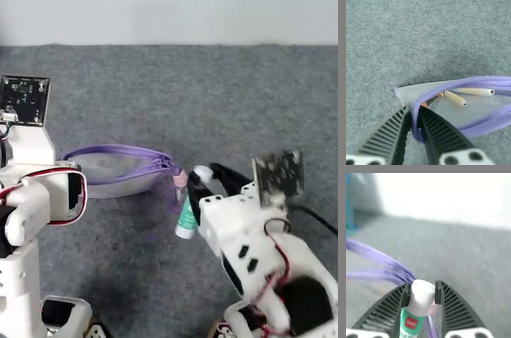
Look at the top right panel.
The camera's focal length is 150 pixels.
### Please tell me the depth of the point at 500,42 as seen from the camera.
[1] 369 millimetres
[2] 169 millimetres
1

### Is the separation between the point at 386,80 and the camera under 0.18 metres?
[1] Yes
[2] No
2

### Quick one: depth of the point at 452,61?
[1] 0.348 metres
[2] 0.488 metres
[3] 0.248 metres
1

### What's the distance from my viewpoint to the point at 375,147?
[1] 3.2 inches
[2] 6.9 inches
1

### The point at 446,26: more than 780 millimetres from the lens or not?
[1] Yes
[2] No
2

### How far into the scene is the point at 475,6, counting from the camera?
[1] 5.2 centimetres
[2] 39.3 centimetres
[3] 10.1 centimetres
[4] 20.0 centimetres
2

